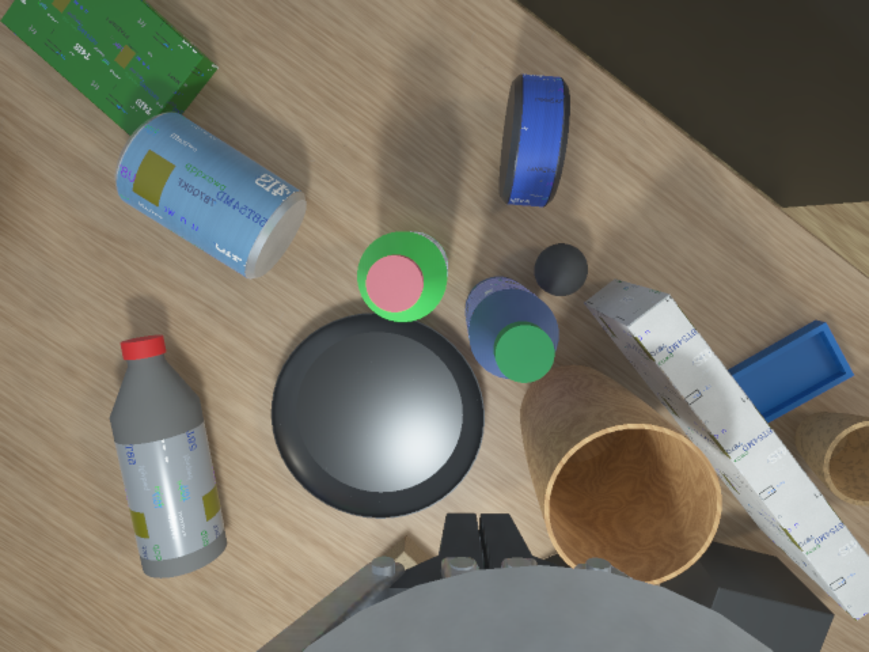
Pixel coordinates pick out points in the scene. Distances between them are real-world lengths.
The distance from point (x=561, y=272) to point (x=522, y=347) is 138 mm.
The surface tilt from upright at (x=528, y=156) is 69 deg.
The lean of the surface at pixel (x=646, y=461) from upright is 2 deg.
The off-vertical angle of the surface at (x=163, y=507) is 75 deg.
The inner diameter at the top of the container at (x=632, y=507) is 91 mm.
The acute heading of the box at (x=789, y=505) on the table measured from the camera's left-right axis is 51 deg.
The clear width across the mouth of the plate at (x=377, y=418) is 170 mm.
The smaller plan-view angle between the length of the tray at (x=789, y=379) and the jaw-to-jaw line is 32 deg.
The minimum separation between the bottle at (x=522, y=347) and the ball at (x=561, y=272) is 9 mm.
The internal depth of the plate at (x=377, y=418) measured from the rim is 12 mm.
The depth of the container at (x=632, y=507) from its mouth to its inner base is 156 mm.
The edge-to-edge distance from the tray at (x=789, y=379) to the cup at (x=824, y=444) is 15 mm.
